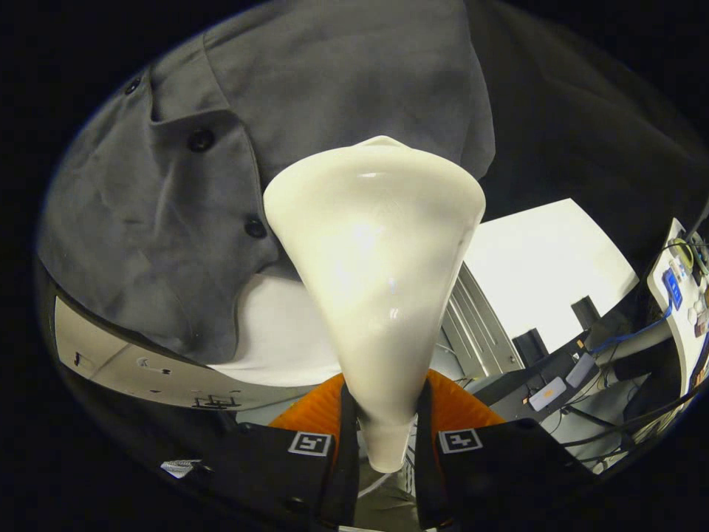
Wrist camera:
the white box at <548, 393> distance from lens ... 0.454 m
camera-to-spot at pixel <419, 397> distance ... 0.105 m
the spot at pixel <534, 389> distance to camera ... 0.488 m
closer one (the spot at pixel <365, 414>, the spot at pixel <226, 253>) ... the spot at pixel <365, 414>
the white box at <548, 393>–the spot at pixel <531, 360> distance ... 0.362 m
